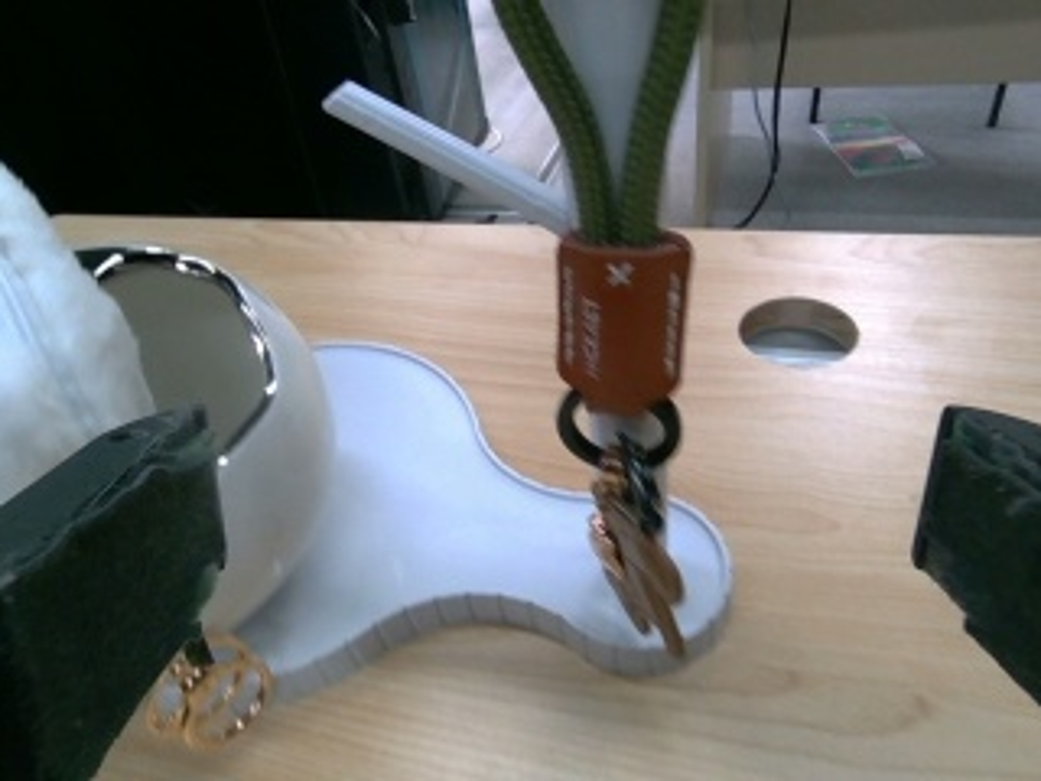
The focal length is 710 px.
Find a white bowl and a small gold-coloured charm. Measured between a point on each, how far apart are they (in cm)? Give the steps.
White bowl: pixel (226, 349), depth ≈ 22.2 cm
Small gold-coloured charm: pixel (209, 691), depth ≈ 21.3 cm
Offset across the image ≈ 10.4 cm
Depth offset = 22.2 - 21.3 = 0.9 cm
Distance = sqrt(offset across the image^2 + depth offset^2) = sqrt(10.4^2 + 0.9^2) = 10.4 cm
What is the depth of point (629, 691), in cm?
20.8
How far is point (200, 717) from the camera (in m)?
0.216
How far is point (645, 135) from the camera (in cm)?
11.1
